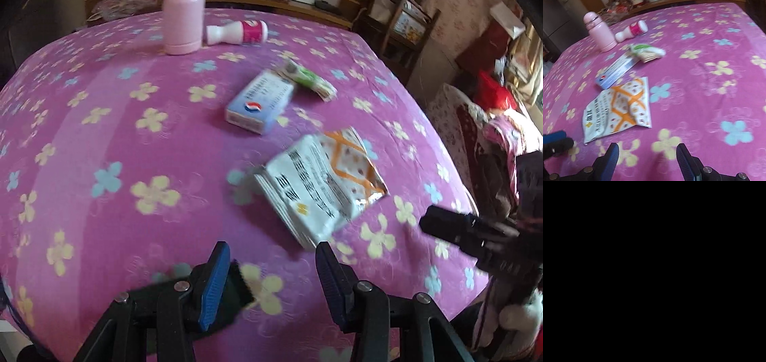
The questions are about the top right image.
<question>How far does the camera sit from pixel column 681, row 123? Reply in plain English.</question>
<answer>Estimated at 15.7 cm.</answer>
<question>How far does the camera sit from pixel column 664, row 128? Reply in plain English.</question>
<answer>Estimated at 16.0 cm.</answer>
<question>How far does the camera sit from the snack bag at column 619, row 108? Reply in plain English.</question>
<answer>Estimated at 18.6 cm.</answer>
<question>How far does the camera sit from pixel column 616, row 36? Reply in plain English.</question>
<answer>Estimated at 41.0 cm.</answer>
<question>How far does the camera sit from pixel column 566, row 86? Reply in plain English.</question>
<answer>Estimated at 39.1 cm.</answer>
